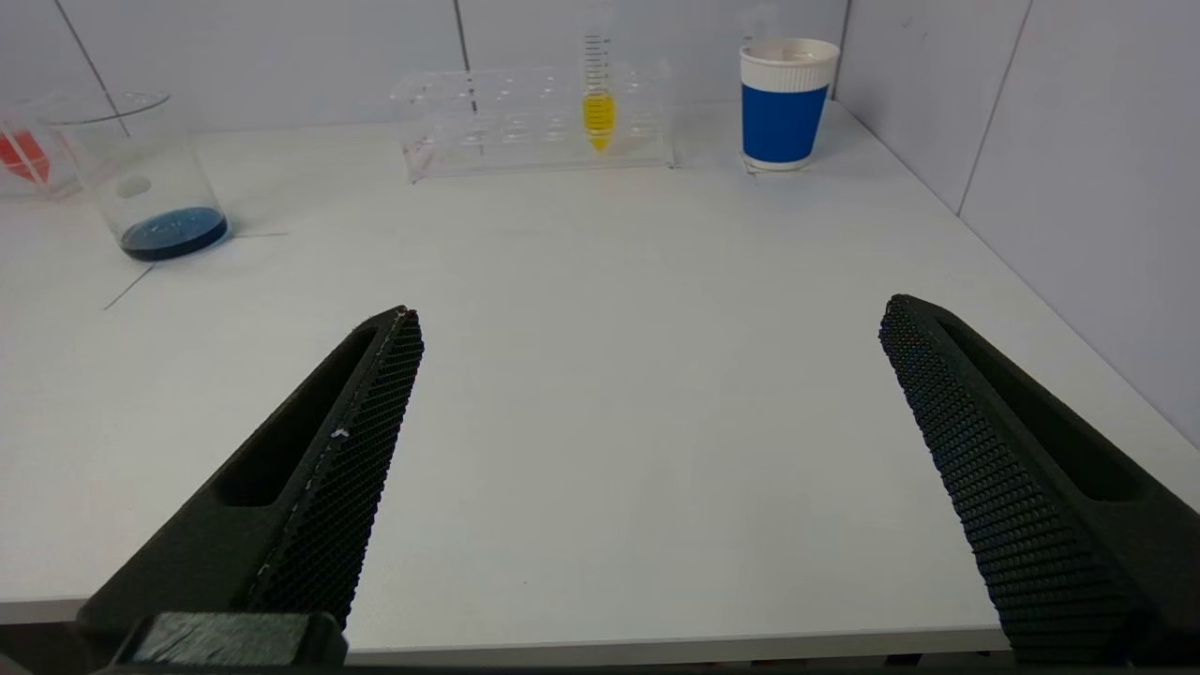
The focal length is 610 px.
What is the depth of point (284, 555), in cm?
7.0
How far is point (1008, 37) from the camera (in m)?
0.38
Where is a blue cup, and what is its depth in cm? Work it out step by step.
Location: (789, 67)
Edge pixels: (790, 38), (790, 169)
Apparent size = 169 - 38 = 131 px
Physical size ≈ 10.7 cm
Depth = focal length * physical size / apparent size = 610 * 10.7 / 131 = 49.8 cm
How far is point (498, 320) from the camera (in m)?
0.37
